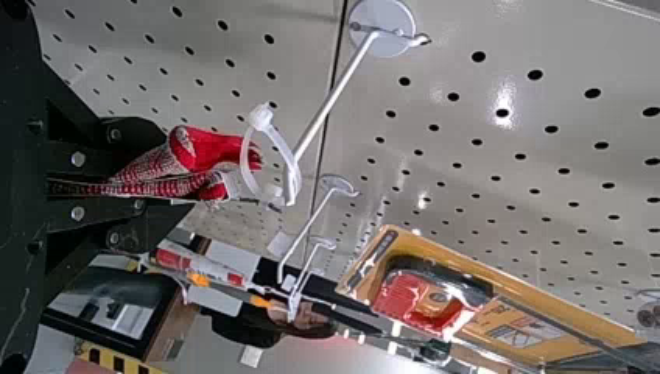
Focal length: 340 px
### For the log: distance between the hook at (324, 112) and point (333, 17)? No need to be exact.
Around 62 mm.

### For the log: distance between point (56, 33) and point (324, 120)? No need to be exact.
Around 214 mm.

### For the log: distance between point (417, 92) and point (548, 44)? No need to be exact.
Around 67 mm.

